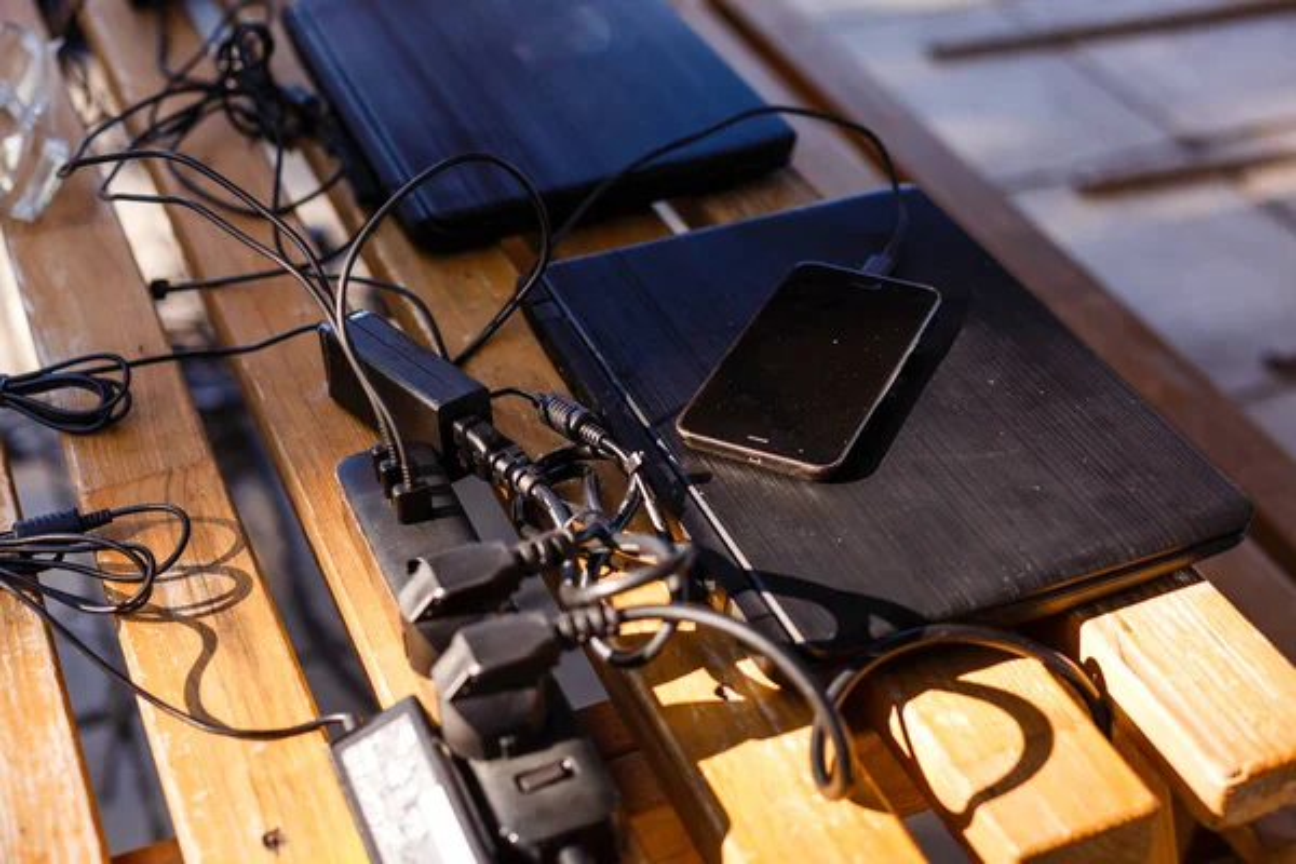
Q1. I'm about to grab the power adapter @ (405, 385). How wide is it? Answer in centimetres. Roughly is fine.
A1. 4

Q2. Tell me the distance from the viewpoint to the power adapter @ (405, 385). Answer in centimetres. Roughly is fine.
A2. 104

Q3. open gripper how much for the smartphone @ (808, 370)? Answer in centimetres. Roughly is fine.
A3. 8

